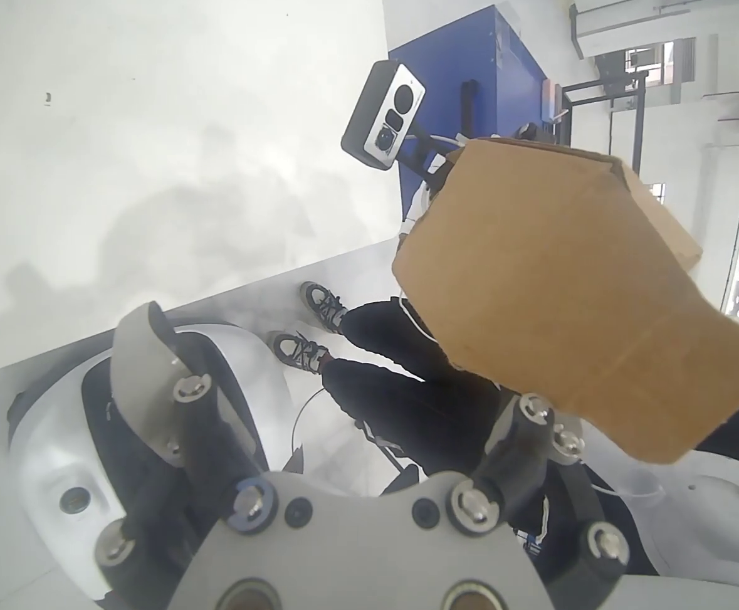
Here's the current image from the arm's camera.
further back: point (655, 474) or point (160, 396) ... point (655, 474)
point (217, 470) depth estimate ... 61 millimeters
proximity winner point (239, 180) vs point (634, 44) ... point (239, 180)
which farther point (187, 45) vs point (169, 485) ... point (187, 45)
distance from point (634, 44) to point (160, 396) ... 6949 millimeters
